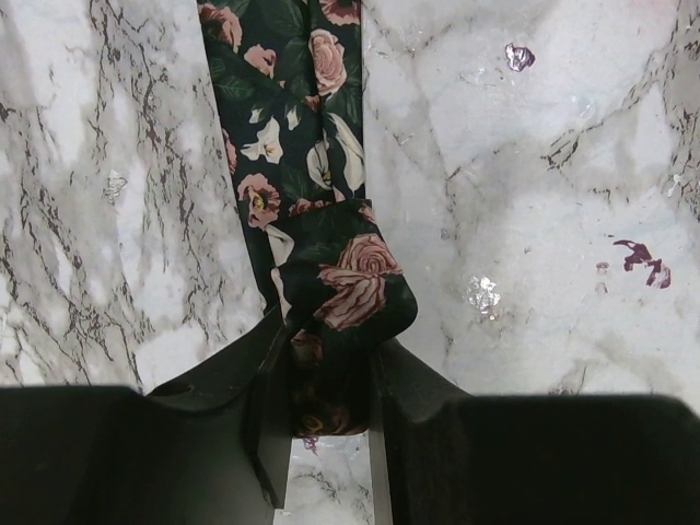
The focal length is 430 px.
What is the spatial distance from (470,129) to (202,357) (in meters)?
0.126

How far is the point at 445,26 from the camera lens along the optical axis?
134mm

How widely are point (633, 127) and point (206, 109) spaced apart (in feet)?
0.462

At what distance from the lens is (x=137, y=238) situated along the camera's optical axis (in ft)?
0.498

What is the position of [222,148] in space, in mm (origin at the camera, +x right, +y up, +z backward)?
(-44, 40, -144)

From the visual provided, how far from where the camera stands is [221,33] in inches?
5.27

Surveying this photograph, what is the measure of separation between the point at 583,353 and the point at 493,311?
38mm

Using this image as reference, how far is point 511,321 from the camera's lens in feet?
0.508

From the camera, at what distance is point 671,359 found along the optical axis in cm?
15.6

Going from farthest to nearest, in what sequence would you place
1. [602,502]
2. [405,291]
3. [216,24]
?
[216,24], [405,291], [602,502]

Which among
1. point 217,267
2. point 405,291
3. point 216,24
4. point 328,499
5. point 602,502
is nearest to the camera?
point 602,502

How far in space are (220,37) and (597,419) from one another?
0.476 feet

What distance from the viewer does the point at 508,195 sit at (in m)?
0.145

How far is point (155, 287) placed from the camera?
0.156 metres

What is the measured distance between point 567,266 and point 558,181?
0.030 m

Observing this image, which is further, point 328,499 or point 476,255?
point 328,499

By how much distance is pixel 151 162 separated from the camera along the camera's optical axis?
146mm

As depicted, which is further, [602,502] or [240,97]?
[240,97]

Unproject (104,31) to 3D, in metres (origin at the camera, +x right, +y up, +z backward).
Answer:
(-0.080, 0.076, -0.137)

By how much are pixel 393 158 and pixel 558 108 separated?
56 mm

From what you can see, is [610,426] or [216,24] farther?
[216,24]

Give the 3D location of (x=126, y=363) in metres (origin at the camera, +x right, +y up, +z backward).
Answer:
(-0.087, -0.037, -0.163)

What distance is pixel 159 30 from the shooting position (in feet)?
0.447
